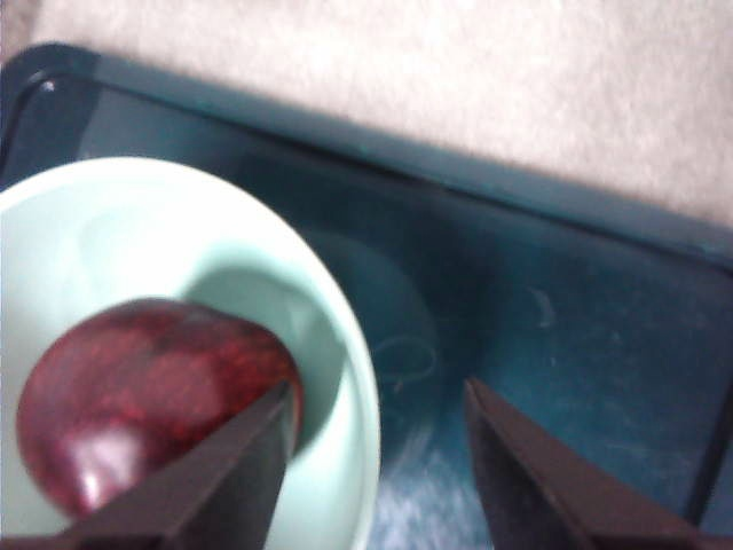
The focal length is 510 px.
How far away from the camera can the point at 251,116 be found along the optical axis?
163 millimetres

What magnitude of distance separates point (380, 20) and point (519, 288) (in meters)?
0.09

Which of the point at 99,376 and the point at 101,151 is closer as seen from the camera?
the point at 99,376

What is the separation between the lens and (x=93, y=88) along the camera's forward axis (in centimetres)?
17.8

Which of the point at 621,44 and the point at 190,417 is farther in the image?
the point at 621,44

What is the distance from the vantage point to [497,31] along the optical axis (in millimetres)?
153

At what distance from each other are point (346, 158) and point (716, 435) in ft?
0.41

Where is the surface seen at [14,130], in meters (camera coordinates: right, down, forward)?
(-0.128, -0.051, 0.183)

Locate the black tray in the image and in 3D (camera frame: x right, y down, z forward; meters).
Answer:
(551, 344), at (0.048, 0.019, 0.142)

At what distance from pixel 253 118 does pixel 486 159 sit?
73mm

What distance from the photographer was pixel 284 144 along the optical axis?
0.531ft

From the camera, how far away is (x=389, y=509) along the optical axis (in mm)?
150

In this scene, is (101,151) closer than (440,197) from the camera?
No

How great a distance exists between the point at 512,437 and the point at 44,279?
12.5cm

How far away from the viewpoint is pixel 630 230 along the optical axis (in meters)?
0.14

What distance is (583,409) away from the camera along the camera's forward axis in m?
0.14

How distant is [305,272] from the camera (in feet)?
0.34

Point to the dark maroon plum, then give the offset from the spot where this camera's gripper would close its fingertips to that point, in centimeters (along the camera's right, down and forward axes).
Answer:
(150, 402), offset (-4.7, -0.3, -1.7)

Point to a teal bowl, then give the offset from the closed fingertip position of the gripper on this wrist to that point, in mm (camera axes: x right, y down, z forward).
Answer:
(113, 242), offset (-71, -38, 15)

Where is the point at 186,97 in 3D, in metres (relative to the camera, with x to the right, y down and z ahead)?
(-0.061, -0.057, 0.168)
